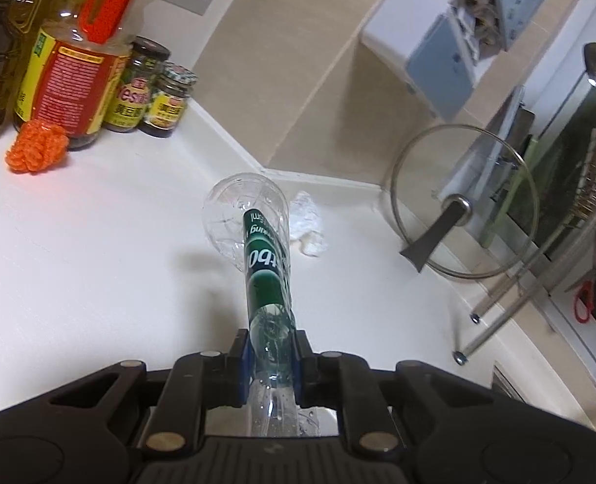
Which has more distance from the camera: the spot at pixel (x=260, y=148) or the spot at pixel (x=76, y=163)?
spot at pixel (x=260, y=148)
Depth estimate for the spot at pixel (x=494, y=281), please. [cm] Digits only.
74.2
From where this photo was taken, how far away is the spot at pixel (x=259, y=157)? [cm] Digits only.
47.0
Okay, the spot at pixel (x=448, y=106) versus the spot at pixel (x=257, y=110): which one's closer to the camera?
spot at pixel (x=257, y=110)
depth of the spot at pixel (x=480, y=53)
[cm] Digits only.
53.3
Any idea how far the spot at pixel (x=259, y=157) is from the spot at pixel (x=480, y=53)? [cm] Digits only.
44.9
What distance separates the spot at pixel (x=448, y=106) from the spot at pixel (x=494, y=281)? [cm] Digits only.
41.9
